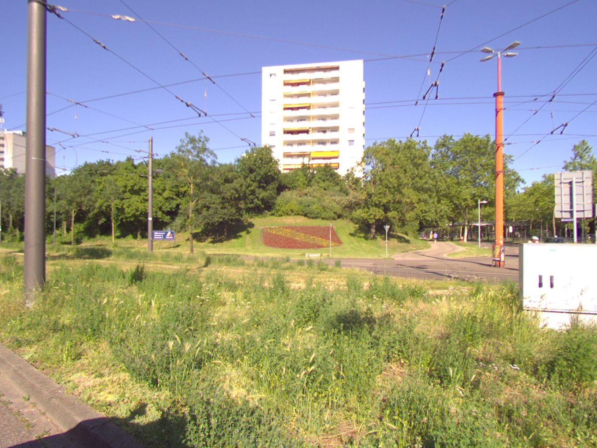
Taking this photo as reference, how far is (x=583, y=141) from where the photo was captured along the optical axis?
182 ft

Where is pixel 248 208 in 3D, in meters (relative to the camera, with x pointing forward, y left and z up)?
(54.48, 6.87, 2.03)

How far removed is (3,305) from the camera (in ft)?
21.2

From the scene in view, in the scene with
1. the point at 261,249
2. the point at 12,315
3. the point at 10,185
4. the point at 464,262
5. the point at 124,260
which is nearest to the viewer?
the point at 12,315

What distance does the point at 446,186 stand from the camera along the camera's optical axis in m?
71.8

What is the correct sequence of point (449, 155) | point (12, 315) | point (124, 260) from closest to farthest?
point (12, 315), point (124, 260), point (449, 155)

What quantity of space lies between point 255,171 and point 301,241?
488 inches

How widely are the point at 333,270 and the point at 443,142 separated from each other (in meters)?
64.1

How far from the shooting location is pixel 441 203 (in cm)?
7131

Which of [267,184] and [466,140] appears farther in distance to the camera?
[466,140]

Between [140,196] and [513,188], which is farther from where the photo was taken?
[513,188]

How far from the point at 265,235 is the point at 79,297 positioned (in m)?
40.8

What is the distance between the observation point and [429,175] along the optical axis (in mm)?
73344

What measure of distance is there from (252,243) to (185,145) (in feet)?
72.2

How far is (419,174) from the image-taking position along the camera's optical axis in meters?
72.7

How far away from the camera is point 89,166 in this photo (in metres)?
60.6

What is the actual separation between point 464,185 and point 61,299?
73.1m

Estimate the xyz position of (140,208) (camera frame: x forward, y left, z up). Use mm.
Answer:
(50594, 20242, 1851)

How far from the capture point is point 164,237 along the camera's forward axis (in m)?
45.1

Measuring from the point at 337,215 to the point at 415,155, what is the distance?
2736cm

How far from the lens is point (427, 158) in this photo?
75.3 metres

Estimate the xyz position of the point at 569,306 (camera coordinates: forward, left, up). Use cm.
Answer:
(661, -436, -129)

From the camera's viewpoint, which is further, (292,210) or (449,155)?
(449,155)
